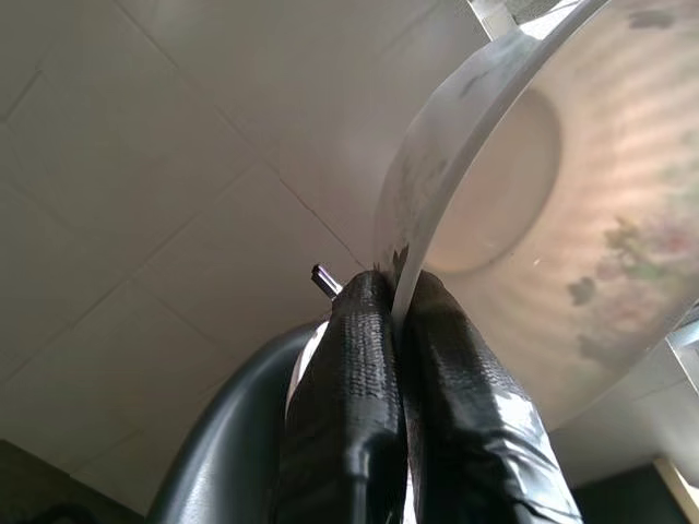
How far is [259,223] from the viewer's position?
50.8cm

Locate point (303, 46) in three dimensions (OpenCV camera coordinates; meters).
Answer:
(-0.042, -0.196, 0.407)

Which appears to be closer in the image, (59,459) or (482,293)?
(482,293)

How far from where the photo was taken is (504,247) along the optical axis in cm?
17.5

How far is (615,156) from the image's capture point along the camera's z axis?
0.157m

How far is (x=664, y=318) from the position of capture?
16.2 cm

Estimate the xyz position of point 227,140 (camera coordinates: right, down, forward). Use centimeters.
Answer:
(-12.6, -12.3, 46.0)

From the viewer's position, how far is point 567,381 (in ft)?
0.556

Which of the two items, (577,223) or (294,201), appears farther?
(294,201)

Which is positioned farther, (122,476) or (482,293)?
(122,476)

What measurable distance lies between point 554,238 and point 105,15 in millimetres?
440

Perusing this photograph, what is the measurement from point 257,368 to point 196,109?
11.09 inches

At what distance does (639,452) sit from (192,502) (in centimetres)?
77.1

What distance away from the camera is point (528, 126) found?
153 millimetres

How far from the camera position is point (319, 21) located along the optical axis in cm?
39.5

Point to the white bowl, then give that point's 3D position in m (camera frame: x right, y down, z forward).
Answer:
(525, 206), at (0.069, -0.020, 0.172)

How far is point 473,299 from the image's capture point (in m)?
0.173

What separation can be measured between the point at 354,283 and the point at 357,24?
1.237 feet
